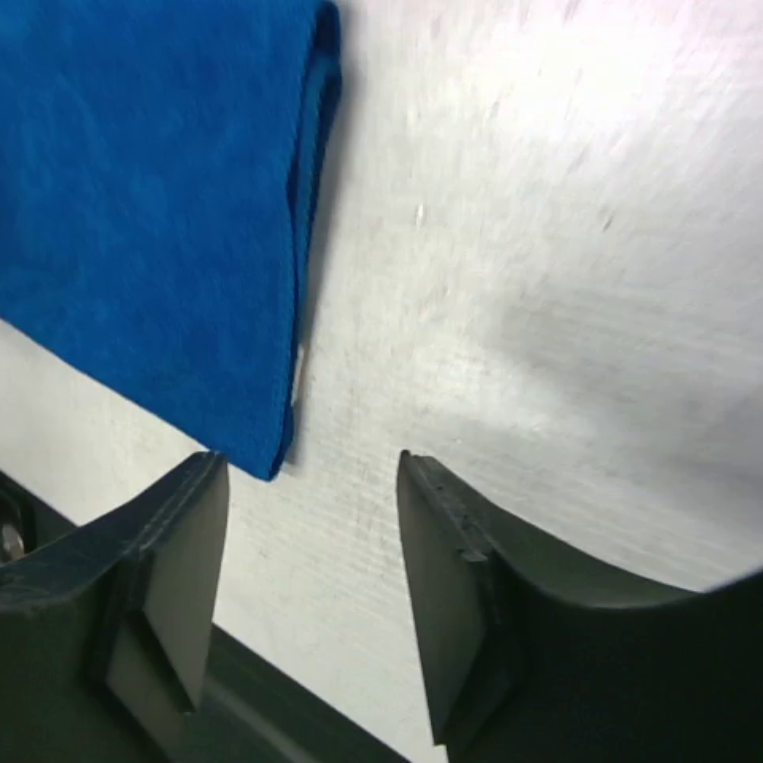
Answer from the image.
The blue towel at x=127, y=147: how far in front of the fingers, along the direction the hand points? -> About 15.5 centimeters along the axis.
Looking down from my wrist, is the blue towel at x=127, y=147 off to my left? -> Yes.
